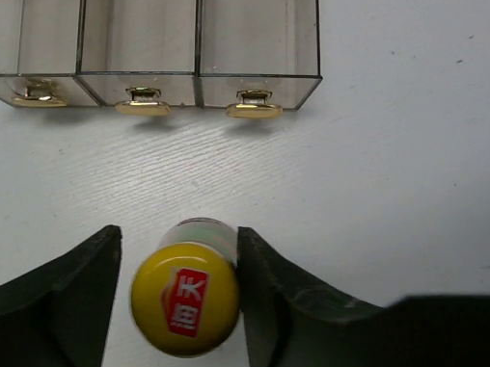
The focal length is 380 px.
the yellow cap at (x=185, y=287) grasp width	3.1cm
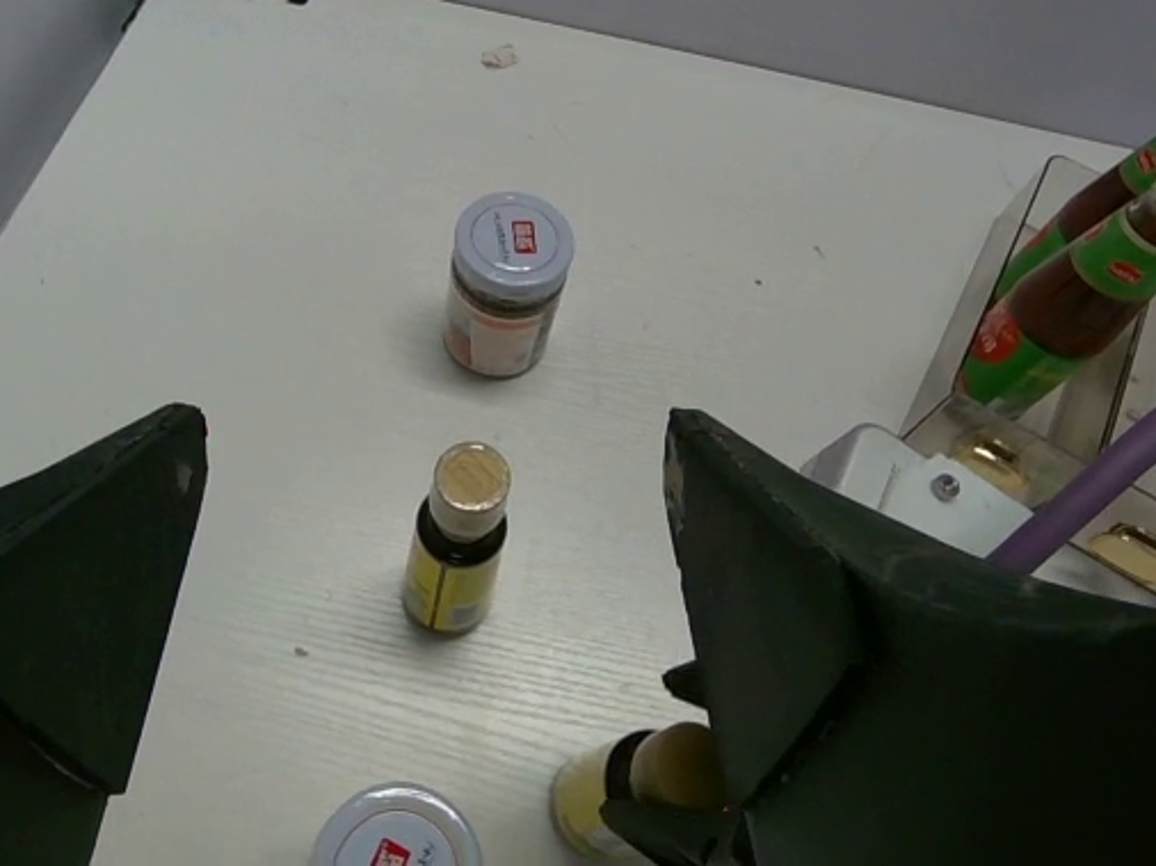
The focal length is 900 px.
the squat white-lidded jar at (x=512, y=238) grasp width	5.7cm
